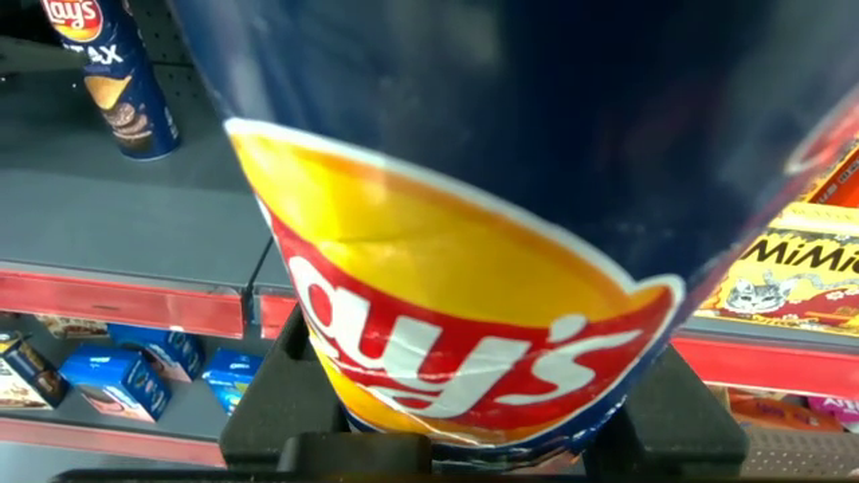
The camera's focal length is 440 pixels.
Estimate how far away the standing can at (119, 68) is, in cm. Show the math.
Actual size ≈ 6.9 cm
Endpoints: (87, 87), (146, 53)
Size in the image = √((146 − 87)² + (87 − 53)²) = 68 px
Distance from the camera = focal length × actual size / size in the image = 440 × 6.9 / 68 = 44.6 cm
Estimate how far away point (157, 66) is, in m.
0.552
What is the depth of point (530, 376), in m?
0.060
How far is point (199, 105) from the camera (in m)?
0.564
